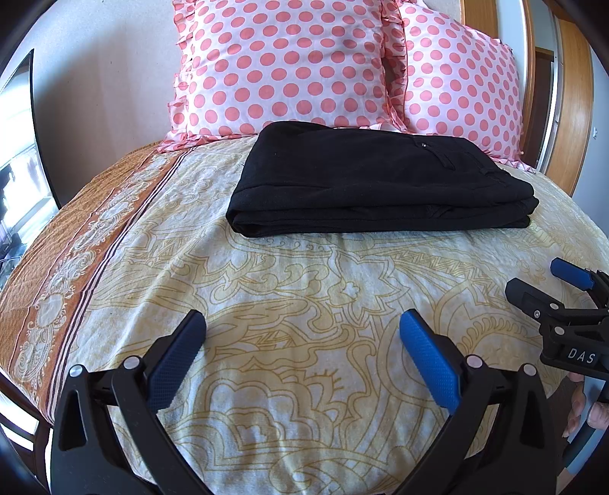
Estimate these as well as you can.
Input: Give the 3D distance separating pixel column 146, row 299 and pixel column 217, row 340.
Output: 2.1 inches
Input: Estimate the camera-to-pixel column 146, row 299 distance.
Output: 4.5 inches
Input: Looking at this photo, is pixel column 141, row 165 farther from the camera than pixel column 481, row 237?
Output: Yes
